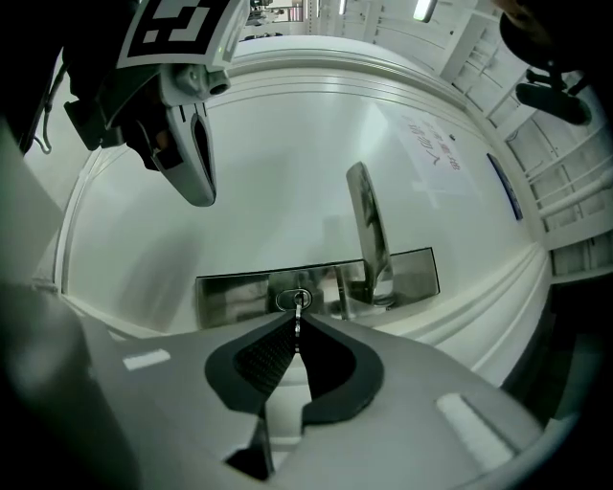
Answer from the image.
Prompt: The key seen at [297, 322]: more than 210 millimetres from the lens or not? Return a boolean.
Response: False

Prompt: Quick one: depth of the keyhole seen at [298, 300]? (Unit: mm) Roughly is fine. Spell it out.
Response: One hundred fifty millimetres

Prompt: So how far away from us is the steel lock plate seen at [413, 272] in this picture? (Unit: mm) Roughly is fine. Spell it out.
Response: One hundred sixty-three millimetres

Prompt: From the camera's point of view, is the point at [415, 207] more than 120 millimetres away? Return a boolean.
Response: True

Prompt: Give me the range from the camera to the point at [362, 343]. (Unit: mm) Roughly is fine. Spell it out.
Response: Sixty-three millimetres

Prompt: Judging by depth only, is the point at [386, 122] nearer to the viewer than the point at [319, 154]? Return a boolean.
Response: False

